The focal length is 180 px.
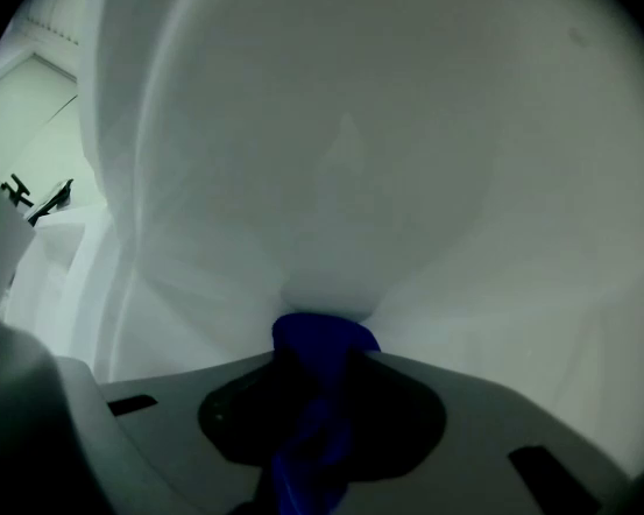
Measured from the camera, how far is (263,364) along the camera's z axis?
76 millimetres

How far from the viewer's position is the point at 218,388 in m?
0.05

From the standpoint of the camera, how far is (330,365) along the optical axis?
0.09 meters

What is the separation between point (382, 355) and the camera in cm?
8.5

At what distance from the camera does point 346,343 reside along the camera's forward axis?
0.335 ft

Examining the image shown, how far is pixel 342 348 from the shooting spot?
3.90 inches

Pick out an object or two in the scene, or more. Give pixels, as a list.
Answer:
- blue cloth (311, 436)
- white inner wall (389, 181)

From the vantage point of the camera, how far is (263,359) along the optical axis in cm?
8.2
